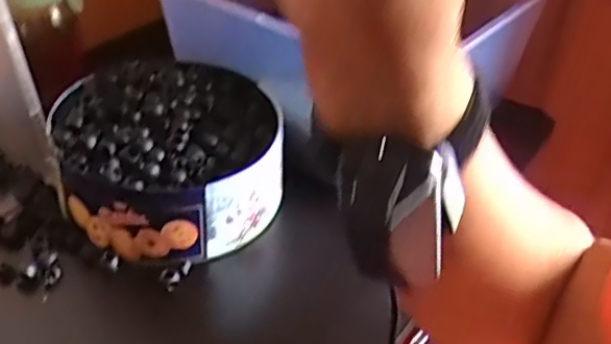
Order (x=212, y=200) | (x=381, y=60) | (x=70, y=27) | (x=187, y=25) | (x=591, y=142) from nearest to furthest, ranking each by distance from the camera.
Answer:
(x=381, y=60) → (x=212, y=200) → (x=187, y=25) → (x=70, y=27) → (x=591, y=142)

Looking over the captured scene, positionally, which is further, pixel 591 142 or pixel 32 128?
pixel 591 142

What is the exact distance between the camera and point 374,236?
0.22 meters

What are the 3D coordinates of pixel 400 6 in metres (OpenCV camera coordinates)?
(0.028, -0.049, 0.193)

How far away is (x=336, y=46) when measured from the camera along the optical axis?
219 millimetres

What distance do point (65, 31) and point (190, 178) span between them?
252 mm

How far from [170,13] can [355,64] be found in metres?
0.41

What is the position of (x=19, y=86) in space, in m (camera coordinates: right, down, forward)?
(-0.222, -0.067, 0.502)

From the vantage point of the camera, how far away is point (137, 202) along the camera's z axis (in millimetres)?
451

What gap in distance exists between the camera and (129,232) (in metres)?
0.47

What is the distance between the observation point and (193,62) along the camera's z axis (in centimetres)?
58.2

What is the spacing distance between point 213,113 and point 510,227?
0.32 m

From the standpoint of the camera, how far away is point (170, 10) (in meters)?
0.58

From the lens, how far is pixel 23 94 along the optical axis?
0.51 meters

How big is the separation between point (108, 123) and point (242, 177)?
0.12m

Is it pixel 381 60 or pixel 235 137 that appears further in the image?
pixel 235 137

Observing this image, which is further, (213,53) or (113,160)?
(213,53)

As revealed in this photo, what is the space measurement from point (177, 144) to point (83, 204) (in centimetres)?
8.1

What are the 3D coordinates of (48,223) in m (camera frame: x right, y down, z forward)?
(-0.201, 0.040, 0.508)

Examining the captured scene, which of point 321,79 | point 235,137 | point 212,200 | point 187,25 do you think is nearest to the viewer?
point 321,79

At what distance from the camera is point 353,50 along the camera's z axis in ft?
0.70

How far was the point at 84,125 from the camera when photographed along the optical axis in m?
0.50

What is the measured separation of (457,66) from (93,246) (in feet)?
1.16
